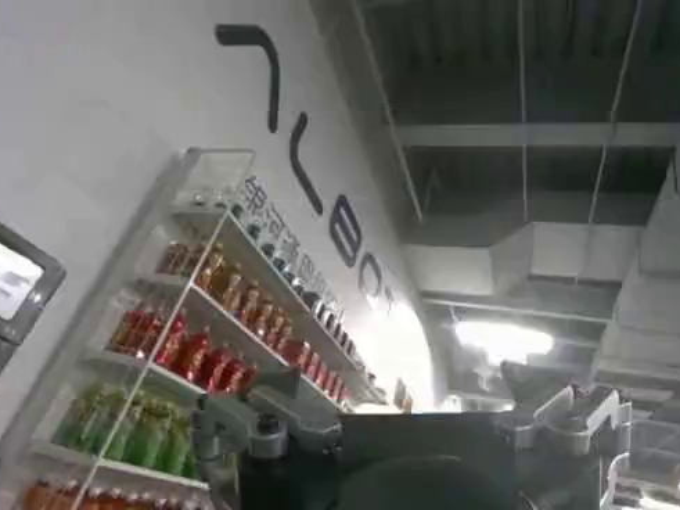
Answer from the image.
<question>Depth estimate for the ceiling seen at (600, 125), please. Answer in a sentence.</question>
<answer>From the viewpoint of this photo, the ceiling seen at (600, 125) is 2.39 metres away.</answer>
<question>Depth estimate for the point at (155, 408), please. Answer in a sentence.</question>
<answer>From the viewpoint of this photo, the point at (155, 408) is 1.49 metres away.</answer>
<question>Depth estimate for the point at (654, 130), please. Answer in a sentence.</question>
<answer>From the viewpoint of this photo, the point at (654, 130) is 2.26 metres away.</answer>
